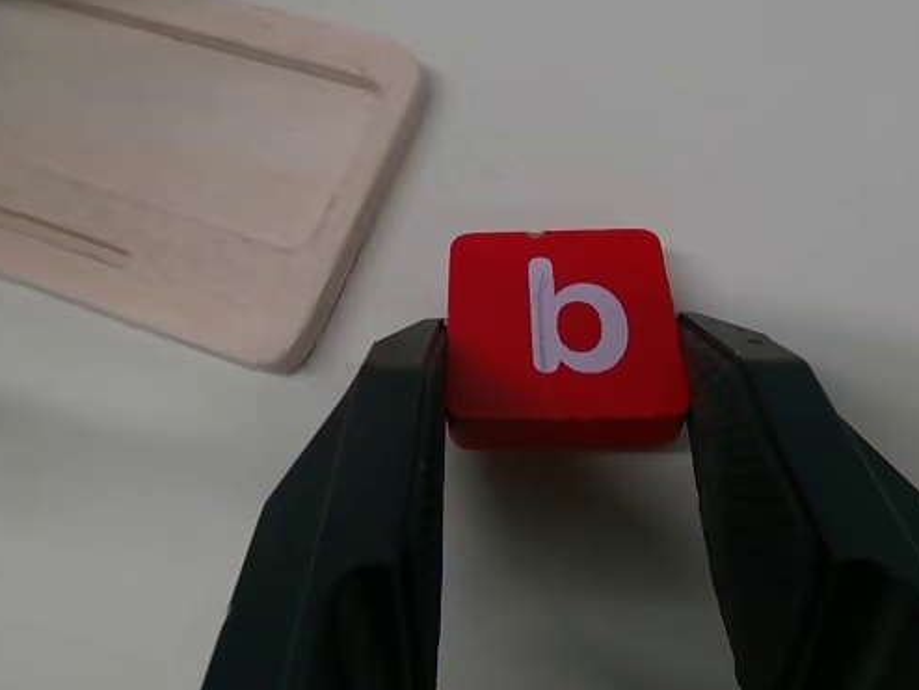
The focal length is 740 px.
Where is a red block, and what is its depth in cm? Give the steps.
Pixel: (562, 358)
Endpoints: (449, 339), (678, 339)
Size in pixels = 678 − 449 = 229 px
True size ≈ 3.0 cm
Depth = focal length × true size ÷ size in pixels = 740 × 3.0 ÷ 229 = 9.7 cm
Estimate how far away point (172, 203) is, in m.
0.135
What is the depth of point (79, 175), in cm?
13.9
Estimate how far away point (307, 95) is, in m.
0.144
